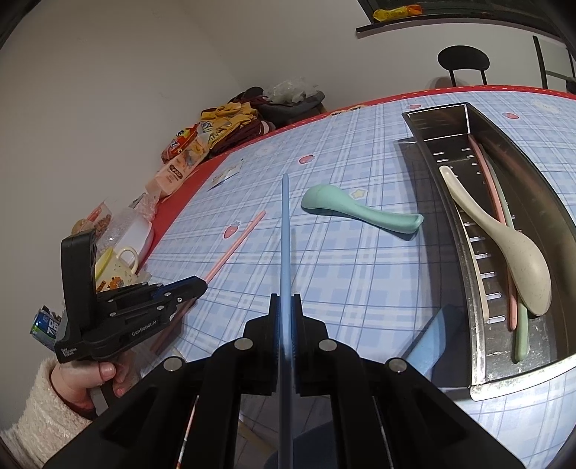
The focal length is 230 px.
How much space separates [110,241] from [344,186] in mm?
443

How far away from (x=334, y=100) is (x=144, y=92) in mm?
937

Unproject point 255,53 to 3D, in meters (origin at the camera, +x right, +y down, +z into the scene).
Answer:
(-0.172, -1.001, 0.965)

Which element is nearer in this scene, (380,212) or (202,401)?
(202,401)

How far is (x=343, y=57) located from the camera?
0.862 m

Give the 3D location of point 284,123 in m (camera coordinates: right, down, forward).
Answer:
(-0.013, -0.507, 0.959)

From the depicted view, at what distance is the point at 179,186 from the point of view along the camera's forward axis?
70.9 cm

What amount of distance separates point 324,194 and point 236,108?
35.30 inches

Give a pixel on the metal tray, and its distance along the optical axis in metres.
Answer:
(451,215), 0.109 metres

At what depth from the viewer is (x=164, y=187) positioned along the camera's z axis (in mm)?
672

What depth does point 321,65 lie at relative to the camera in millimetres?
933

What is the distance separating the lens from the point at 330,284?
17.3 cm

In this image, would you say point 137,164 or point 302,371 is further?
point 137,164

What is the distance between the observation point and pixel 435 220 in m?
0.160

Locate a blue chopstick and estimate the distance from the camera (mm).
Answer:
[286, 235], 174 mm

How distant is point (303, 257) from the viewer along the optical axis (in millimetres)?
208

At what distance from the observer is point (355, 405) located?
0.048 meters

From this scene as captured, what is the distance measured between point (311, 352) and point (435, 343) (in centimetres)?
8.2

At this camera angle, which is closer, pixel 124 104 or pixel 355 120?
pixel 355 120
